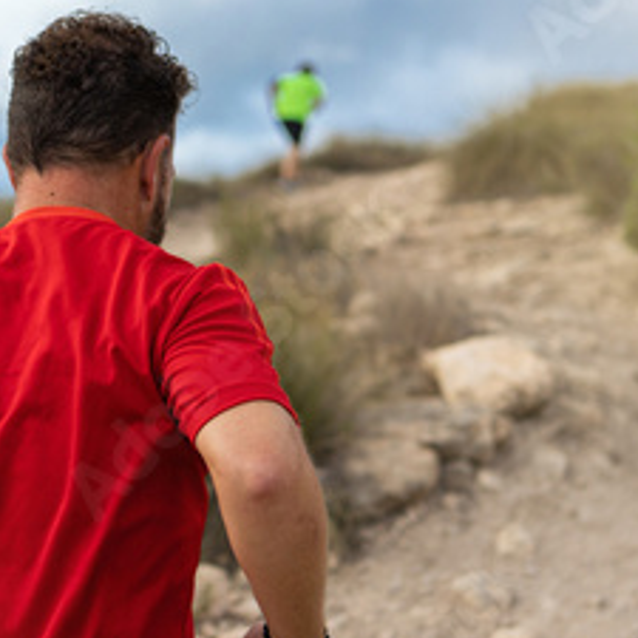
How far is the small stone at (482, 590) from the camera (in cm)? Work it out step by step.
Edge pixels: (450, 589), (514, 592)
Real size ≈ 27.3 cm
Size in pixels = √((514 − 450)² + (592 − 589)²) = 64 px
Focal length ≈ 1150 px
Distance from the camera = focal length × real size / size in pixels = 1150 × 27.3 / 64 = 490.5 cm
